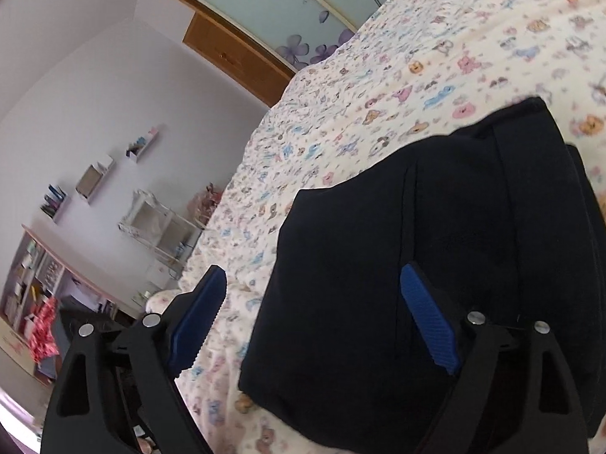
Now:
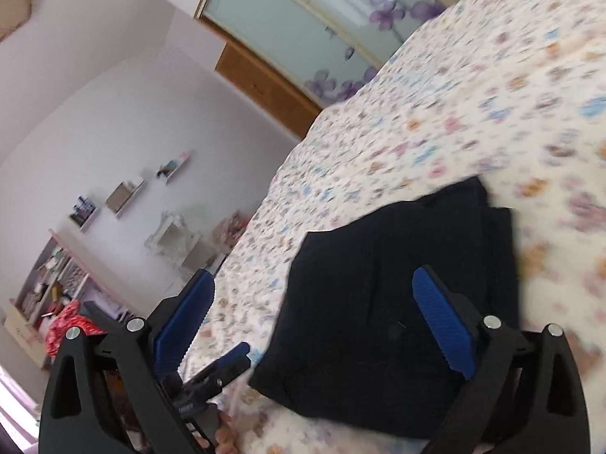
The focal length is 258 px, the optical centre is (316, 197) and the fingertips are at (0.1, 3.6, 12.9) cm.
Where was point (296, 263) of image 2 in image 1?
[286, 229]
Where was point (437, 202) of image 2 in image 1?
[490, 132]
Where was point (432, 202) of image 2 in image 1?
[483, 133]
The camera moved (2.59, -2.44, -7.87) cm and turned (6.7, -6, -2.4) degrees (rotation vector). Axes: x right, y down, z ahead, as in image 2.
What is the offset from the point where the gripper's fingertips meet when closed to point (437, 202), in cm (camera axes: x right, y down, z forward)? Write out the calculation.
Same point in image 1: (490, 132)
Lens distortion: too large to triangulate
Depth ≈ 22.2 cm
Right of the camera ≈ 11.3 cm
Down from the camera ≈ 0.5 cm
From the fingertips = (right, down, depth) - fingertips = (11.3, 0.5, 22.2) - (0.1, 3.6, 12.9) = (11.2, -3.1, 9.3) cm
Would the fingertips close on that exact spot? no
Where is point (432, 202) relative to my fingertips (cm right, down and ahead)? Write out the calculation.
Same point in image 1: (483, 133)
Lens distortion: too large to triangulate
Depth ≈ 22.7 cm
Right of the camera ≈ 11.0 cm
Down from the camera ≈ 0.5 cm
From the fingertips = (right, down, depth) - fingertips = (11.0, 0.5, 22.7) - (0.1, 3.6, 12.9) = (10.9, -3.1, 9.8) cm
Would the fingertips close on that exact spot? no
